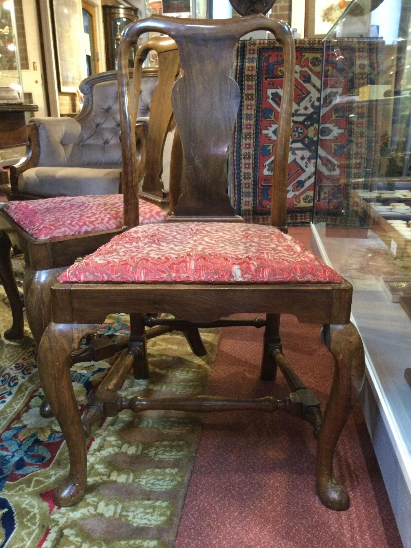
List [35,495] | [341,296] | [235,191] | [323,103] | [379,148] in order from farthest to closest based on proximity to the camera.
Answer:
[235,191], [323,103], [379,148], [35,495], [341,296]

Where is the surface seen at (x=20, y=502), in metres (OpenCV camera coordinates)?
(-0.37, 0.46, 0.94)

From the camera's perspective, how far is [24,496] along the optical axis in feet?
3.14

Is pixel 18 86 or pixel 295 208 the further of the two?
pixel 18 86

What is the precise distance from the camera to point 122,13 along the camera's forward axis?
8719 millimetres

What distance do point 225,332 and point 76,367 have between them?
56 cm

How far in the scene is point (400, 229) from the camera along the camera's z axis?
49.6 inches

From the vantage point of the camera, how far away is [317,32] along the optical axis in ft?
14.6

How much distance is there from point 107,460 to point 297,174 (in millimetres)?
2604

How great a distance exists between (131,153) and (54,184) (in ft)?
6.12

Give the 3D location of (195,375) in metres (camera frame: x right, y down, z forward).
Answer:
(-0.03, 0.31, 1.42)

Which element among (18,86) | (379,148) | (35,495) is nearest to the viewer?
(35,495)

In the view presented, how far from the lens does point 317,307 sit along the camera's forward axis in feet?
2.68

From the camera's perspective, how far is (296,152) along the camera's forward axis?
10.6 ft

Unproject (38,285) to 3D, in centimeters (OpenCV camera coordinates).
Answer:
(-40, 3, 112)

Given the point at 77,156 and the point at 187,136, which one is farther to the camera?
the point at 77,156

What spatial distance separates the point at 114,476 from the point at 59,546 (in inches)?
7.6

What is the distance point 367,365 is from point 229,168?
224 cm

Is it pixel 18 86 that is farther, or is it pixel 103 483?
pixel 18 86

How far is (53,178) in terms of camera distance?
2.84 m

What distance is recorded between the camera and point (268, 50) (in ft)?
9.85

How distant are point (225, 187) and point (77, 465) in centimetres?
76

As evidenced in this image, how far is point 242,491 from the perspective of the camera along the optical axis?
969mm
